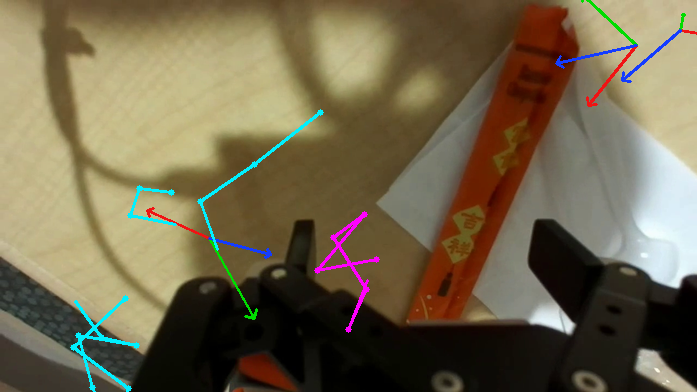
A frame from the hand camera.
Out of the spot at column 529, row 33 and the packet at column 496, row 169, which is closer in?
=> The spot at column 529, row 33
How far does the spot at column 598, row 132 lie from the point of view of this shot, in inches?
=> 7.0 in
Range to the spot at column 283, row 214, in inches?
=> 8.0 in
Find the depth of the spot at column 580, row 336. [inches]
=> 3.2 in
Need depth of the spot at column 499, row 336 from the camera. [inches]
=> 3.7 in
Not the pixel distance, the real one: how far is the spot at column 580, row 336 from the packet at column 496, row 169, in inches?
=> 4.2 in
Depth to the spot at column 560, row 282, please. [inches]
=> 5.5 in
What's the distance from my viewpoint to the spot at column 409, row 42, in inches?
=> 6.5 in
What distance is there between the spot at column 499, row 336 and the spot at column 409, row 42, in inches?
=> 4.7 in
